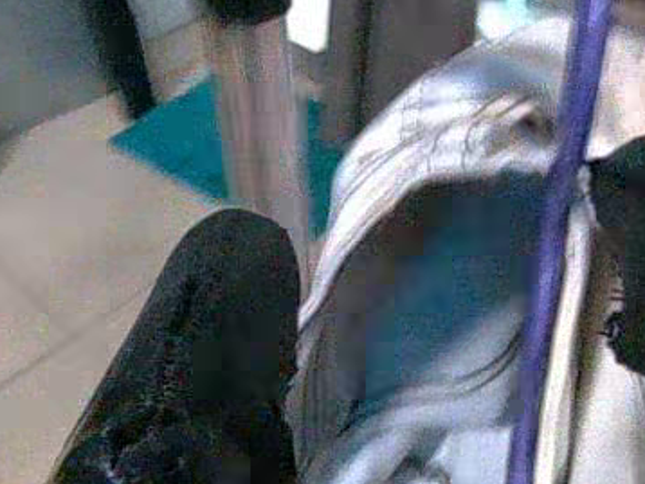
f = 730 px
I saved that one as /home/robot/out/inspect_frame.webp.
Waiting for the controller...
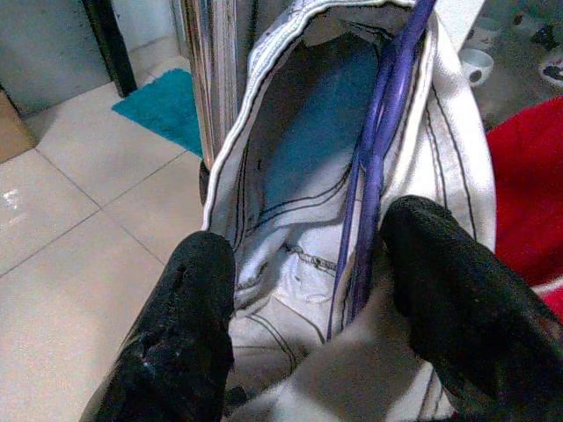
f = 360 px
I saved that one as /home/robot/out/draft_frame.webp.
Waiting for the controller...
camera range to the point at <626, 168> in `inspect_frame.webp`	9.0 cm
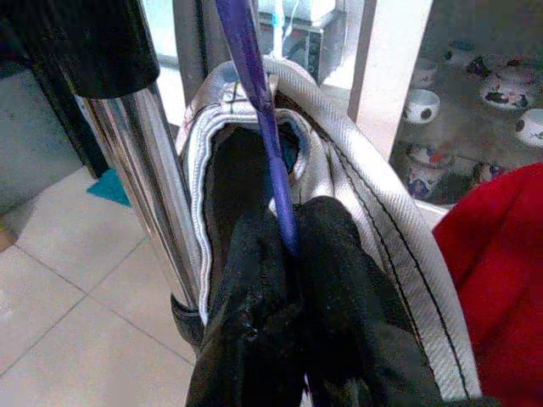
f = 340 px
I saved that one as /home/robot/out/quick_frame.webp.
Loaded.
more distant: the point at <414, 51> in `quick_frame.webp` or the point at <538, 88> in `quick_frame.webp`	The point at <538, 88> in `quick_frame.webp`
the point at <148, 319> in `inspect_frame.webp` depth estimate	7.8 cm
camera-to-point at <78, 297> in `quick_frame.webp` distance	99.5 cm
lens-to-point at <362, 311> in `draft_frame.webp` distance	9.1 cm
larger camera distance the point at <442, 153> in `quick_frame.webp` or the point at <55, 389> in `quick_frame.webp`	The point at <55, 389> in `quick_frame.webp`
